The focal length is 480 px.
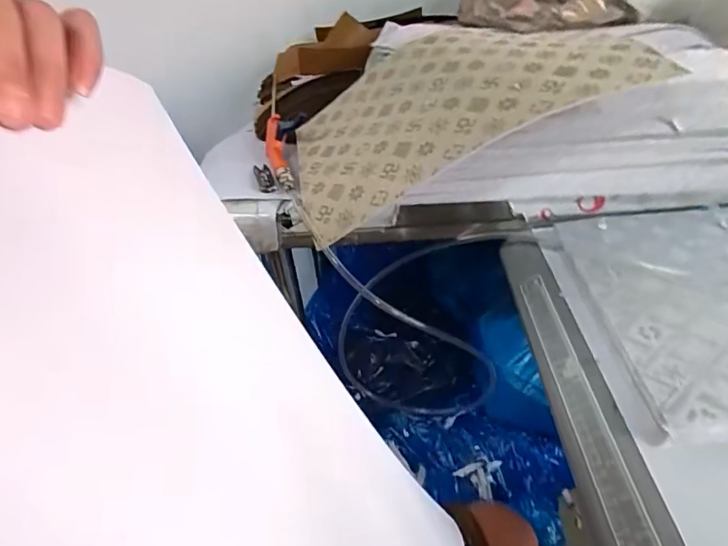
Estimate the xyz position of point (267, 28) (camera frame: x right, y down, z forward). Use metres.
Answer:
(-0.174, -0.443, 0.852)

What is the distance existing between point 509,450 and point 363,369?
30.8 centimetres

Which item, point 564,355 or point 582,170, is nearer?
point 564,355

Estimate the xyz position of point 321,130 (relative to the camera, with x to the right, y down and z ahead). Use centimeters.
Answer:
(-6.1, -20.3, 67.6)

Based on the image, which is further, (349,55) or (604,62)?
(349,55)

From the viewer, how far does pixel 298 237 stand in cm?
62.0

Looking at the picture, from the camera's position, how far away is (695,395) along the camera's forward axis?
14.33 inches

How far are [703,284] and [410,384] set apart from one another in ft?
1.93

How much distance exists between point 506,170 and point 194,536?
19.55 inches

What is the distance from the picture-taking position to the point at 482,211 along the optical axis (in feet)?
1.92

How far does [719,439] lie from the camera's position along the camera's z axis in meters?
0.35

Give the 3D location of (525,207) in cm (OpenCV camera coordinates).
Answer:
(18.9, -7.7, 57.7)

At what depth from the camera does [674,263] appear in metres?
0.48

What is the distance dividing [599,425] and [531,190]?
0.28m

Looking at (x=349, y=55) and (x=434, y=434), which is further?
(x=434, y=434)

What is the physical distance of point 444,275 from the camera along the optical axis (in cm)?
104.8

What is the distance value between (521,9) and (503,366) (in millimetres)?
567

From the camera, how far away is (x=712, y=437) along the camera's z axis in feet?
1.14

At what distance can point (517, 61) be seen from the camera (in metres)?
0.54

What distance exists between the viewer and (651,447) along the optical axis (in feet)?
1.18

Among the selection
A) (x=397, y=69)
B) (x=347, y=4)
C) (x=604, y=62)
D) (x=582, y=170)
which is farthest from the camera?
(x=347, y=4)

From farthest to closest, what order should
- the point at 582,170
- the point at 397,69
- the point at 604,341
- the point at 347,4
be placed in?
1. the point at 347,4
2. the point at 397,69
3. the point at 582,170
4. the point at 604,341

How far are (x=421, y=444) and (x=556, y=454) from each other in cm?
25.0
